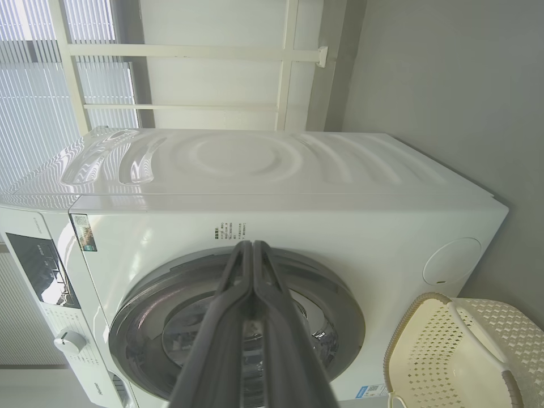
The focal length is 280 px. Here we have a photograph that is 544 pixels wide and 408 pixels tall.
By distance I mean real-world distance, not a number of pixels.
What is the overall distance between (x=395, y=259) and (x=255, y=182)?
10.68 inches

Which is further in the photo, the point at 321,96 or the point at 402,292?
the point at 321,96

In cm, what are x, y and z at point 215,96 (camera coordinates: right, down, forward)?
(-25.5, -47.5, 125.0)

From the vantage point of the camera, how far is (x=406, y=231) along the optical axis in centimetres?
46.1

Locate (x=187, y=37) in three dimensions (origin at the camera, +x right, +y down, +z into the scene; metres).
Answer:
(-0.347, -0.678, 1.143)

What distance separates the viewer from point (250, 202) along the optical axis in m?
0.440

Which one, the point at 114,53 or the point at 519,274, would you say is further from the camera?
the point at 114,53

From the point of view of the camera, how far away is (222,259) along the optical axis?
1.362 feet

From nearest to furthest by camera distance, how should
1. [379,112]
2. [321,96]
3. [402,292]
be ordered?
[402,292] < [379,112] < [321,96]

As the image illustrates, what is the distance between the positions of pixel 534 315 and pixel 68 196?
764 mm

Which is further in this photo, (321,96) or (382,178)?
(321,96)

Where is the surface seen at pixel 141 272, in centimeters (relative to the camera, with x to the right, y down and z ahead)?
(-21.5, 11.2, 42.8)

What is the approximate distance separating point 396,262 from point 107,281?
493mm

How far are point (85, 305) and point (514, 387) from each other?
655 mm

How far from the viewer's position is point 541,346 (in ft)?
1.300

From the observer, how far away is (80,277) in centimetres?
43.0

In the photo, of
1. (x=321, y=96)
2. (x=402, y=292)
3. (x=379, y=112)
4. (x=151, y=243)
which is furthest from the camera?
(x=321, y=96)

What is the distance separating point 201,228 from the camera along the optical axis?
0.410m

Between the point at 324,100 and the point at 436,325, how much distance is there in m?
0.936

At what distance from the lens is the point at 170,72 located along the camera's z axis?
1.191m

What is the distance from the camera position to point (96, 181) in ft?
1.517

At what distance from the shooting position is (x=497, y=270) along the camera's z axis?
520mm

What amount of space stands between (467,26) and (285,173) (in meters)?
0.488
